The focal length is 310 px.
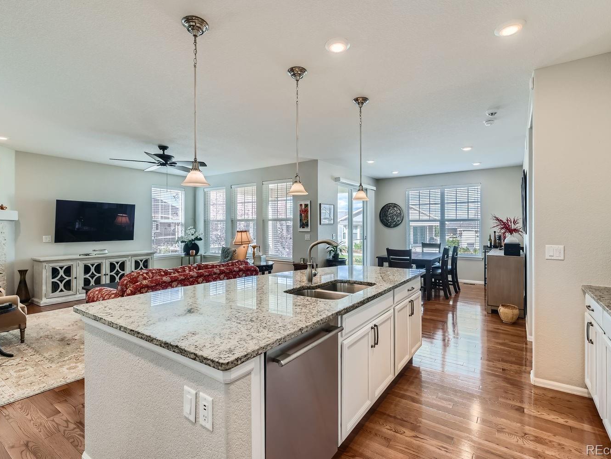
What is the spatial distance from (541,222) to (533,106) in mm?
962

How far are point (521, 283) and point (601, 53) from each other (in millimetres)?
3058

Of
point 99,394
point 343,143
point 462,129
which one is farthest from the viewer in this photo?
point 343,143

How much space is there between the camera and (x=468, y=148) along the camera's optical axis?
5007mm

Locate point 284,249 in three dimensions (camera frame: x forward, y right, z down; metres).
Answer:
(6.48, -0.43, 0.43)

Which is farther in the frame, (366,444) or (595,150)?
(595,150)

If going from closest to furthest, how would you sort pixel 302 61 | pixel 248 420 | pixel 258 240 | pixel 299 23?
1. pixel 248 420
2. pixel 299 23
3. pixel 302 61
4. pixel 258 240

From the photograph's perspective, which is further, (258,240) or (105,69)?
(258,240)

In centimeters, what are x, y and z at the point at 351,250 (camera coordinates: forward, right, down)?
(716, 108, 49)

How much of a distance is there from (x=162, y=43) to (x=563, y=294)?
3.58m

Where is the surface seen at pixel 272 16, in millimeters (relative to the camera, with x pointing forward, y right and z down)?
(1914, -199, -1313)

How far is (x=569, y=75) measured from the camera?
2376 mm

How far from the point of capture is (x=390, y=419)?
2.16 m

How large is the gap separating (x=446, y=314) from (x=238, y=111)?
4.03m

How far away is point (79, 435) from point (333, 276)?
2.15m

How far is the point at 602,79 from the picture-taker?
2.27 meters

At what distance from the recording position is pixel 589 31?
2.00 meters

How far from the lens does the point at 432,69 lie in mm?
2537

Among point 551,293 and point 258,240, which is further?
point 258,240

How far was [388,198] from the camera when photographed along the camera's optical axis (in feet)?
26.6

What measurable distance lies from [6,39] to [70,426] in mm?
2704

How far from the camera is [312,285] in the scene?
2.46m

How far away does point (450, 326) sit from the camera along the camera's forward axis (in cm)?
406
